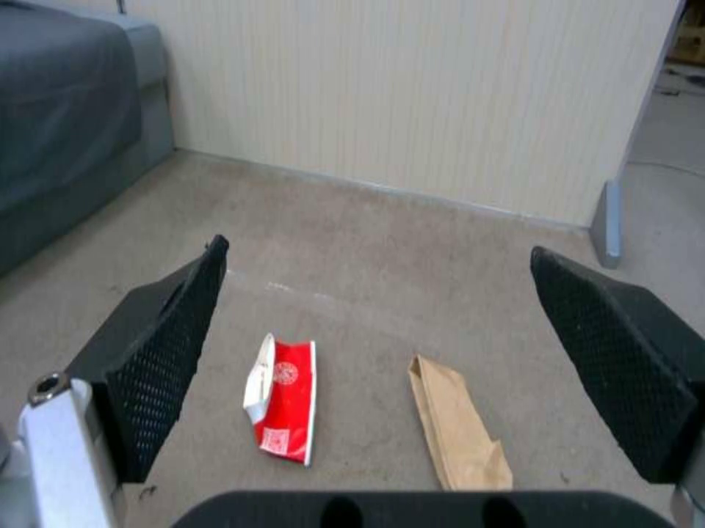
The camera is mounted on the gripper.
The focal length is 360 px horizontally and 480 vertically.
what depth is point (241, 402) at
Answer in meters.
0.537 meters

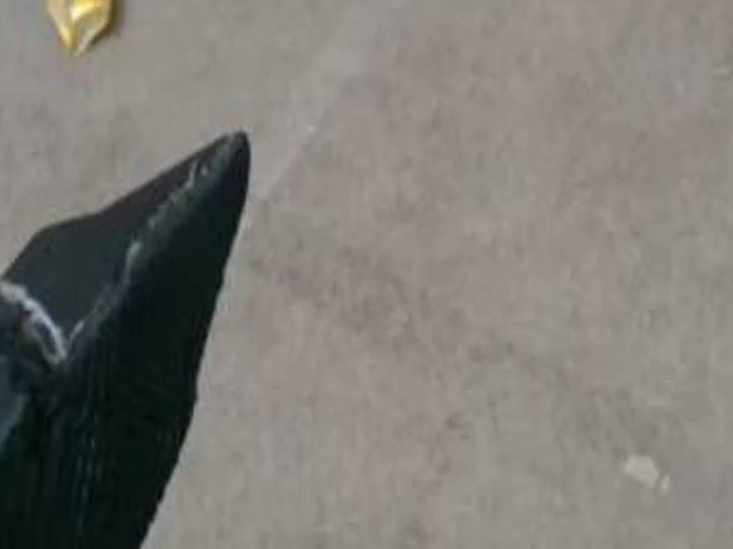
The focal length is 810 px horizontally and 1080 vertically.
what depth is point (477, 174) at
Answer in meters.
0.636 meters

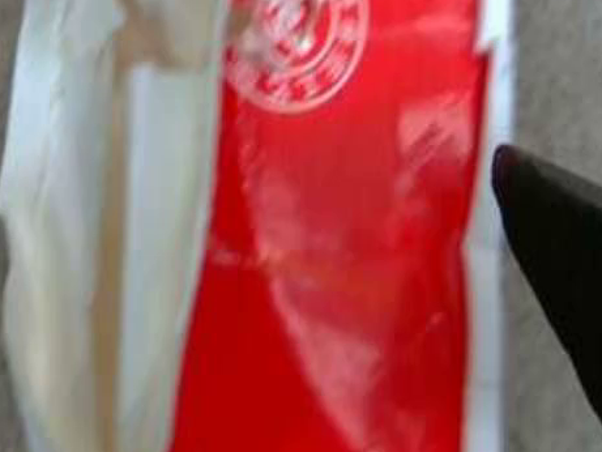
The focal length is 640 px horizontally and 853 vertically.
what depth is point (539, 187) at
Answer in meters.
0.118 meters

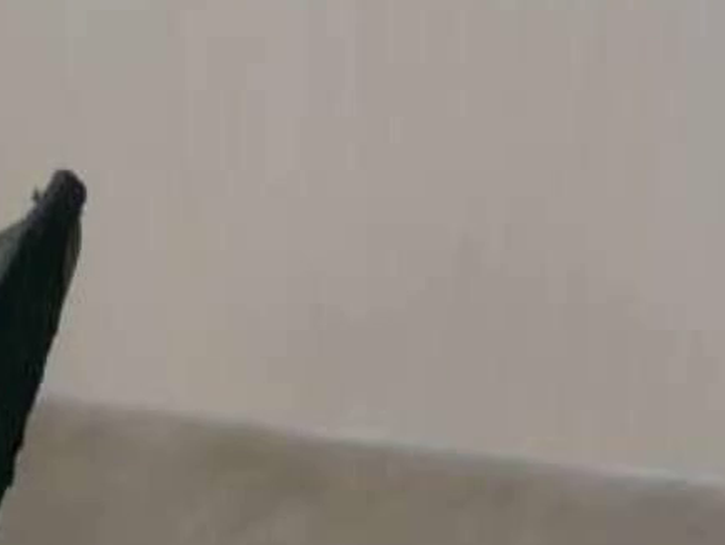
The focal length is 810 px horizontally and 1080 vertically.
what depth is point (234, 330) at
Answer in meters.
0.897 meters

